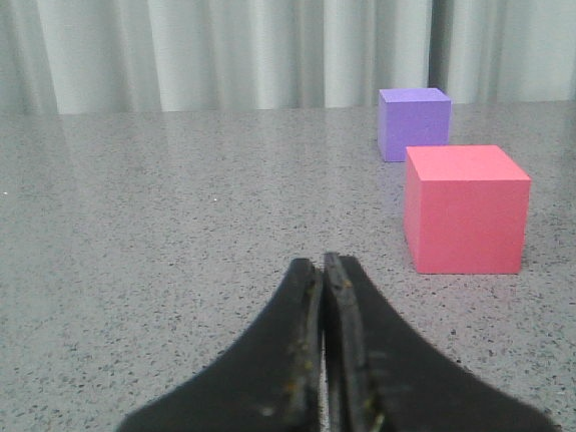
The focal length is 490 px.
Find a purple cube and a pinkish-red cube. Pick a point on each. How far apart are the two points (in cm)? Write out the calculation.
Purple cube: at (413, 114), depth ≈ 46.3 cm
Pinkish-red cube: at (466, 190), depth ≈ 27.6 cm
Offset in the image plane ≈ 6.7 cm
Depth offset = 46.3 − 27.6 = 18.7 cm
Distance = √(offset in the image plane² + depth offset²) = √(6.7² + 18.7²) = 19.9 cm
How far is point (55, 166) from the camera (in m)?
0.493
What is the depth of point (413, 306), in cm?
26.6
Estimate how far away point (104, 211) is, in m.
0.390
